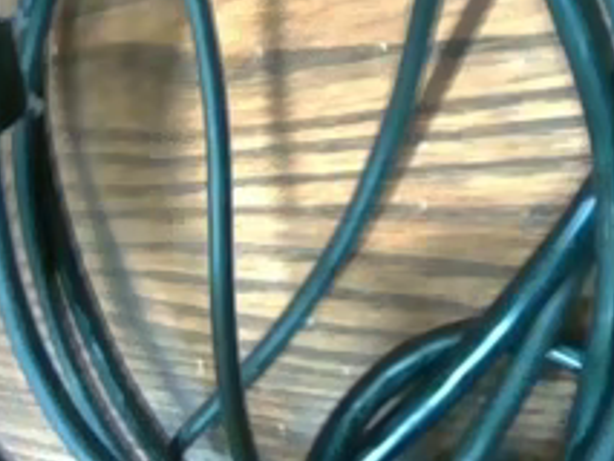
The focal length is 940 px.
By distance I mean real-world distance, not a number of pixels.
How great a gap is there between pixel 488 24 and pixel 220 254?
0.057 meters

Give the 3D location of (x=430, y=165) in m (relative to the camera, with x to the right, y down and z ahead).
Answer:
(0.017, -0.009, 0.127)

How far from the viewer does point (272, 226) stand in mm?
151

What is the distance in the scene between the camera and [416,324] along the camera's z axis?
13.6cm

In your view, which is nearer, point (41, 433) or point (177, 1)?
point (177, 1)

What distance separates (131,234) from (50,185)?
0.017m

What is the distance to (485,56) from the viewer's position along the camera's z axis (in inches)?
4.61

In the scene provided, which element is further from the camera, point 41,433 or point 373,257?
point 41,433

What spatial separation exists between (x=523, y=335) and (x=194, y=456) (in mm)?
80

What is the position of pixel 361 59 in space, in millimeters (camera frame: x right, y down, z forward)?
(8, -24, 131)

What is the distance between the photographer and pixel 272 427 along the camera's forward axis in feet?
0.532

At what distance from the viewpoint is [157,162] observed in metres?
0.167

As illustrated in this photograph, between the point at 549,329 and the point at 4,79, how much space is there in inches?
3.61

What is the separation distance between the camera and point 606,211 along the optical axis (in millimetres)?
99

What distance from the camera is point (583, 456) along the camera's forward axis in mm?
108

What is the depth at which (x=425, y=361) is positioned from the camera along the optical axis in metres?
0.129

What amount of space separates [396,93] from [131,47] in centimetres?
6.0

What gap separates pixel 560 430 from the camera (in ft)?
0.404

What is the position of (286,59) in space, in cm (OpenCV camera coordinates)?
(-0.3, -2.6, 14.1)

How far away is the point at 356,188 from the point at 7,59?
0.059 m
